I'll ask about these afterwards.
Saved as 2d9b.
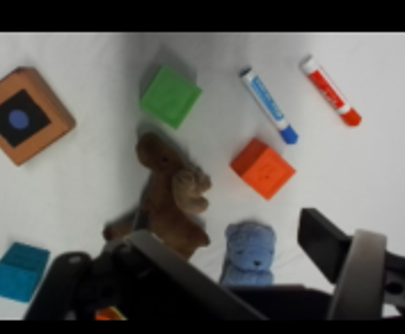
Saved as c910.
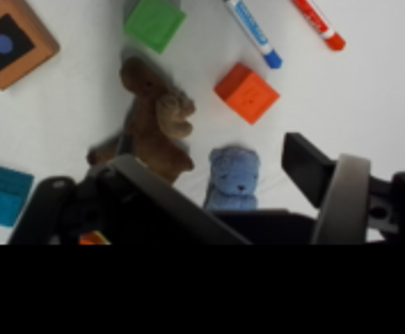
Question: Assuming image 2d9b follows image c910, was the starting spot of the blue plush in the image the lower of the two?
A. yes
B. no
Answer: B

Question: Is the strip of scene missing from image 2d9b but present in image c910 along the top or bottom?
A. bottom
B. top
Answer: A

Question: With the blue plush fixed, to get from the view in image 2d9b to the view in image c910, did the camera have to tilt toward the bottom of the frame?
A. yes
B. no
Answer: A

